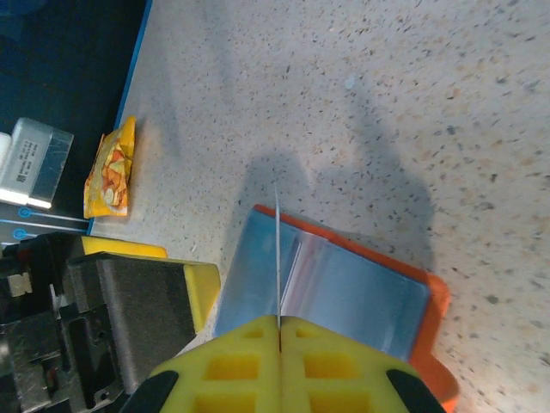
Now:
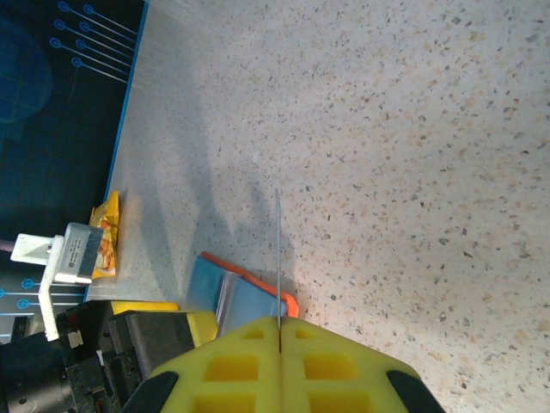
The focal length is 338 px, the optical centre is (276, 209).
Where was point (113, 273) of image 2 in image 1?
[124, 212]
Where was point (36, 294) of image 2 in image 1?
[34, 225]
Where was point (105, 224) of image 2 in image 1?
[117, 155]
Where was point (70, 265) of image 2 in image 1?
moved
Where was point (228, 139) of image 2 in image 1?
[302, 56]
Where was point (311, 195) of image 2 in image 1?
[458, 141]
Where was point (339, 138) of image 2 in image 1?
[527, 54]
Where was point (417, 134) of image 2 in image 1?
out of view
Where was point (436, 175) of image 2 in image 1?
out of view
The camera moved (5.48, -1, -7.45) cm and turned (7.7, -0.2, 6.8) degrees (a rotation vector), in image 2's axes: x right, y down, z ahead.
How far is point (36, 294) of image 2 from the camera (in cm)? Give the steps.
Same point in image 1: (34, 225)
Lens distortion: small
Corrected for the turn = (34, 225) rotated by (-7.7, 0.2, -6.8) degrees = (37, 300)
Parallax in y = 300 - 294 = 6 px, too small to triangulate
Estimated depth ≈ 62.4 cm
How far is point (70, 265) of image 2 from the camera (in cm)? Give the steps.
Same point in image 1: it moved, so can't triangulate
Estimated depth ≈ 23.1 cm
